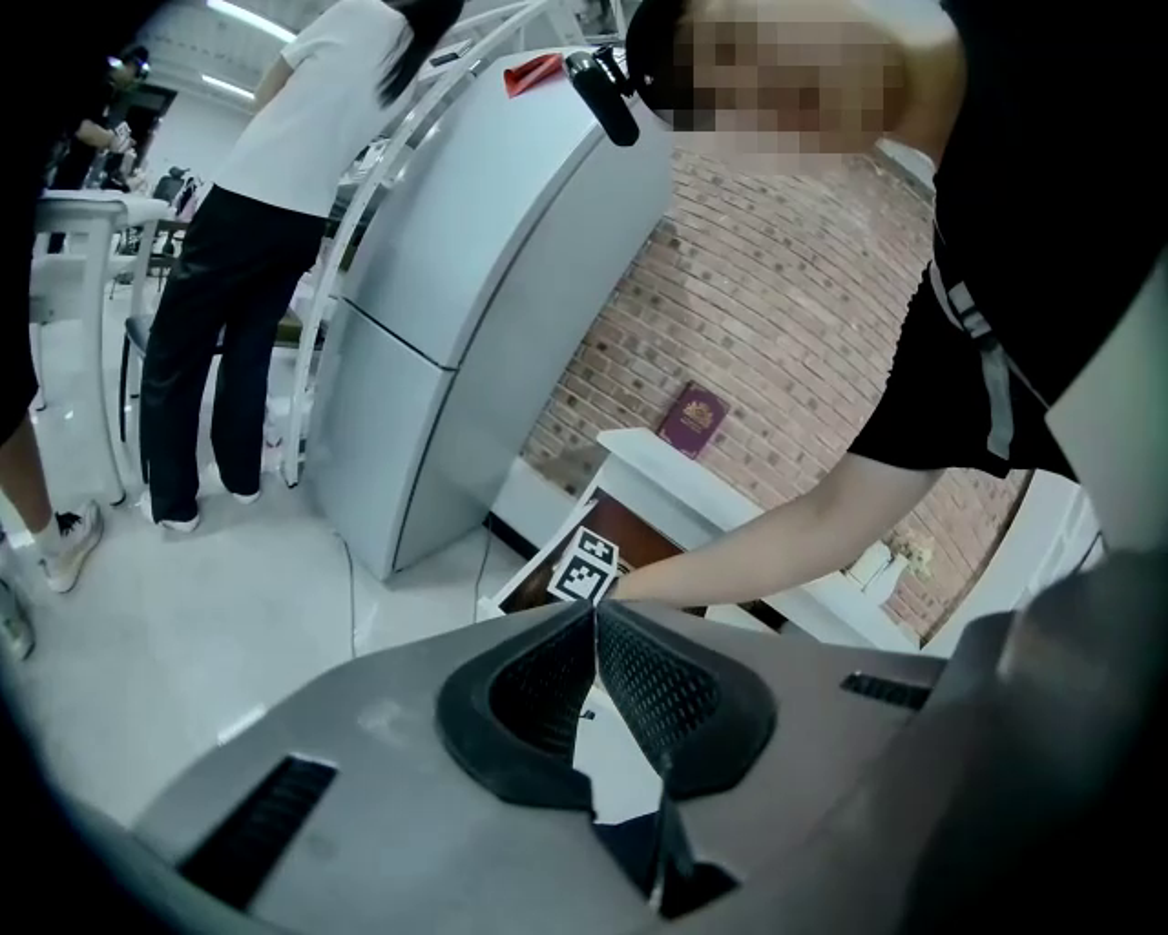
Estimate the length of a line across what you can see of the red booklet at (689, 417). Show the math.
Actual span ~ 17.4 cm
Opposite edges: (670, 404), (714, 434)
Span in the image = sqrt((714 - 670)**2 + (434 - 404)**2) = 53 px
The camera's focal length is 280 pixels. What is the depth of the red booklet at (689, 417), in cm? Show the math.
Depth = focal length * actual span / span in the image = 280 * 17.4 / 53 = 91.9 cm
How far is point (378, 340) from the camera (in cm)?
49.4
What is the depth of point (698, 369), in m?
0.88
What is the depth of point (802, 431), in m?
0.81
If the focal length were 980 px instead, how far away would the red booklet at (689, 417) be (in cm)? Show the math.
Depth = focal length * actual span / span in the image = 980 * 17.4 / 53 = 321.7 cm
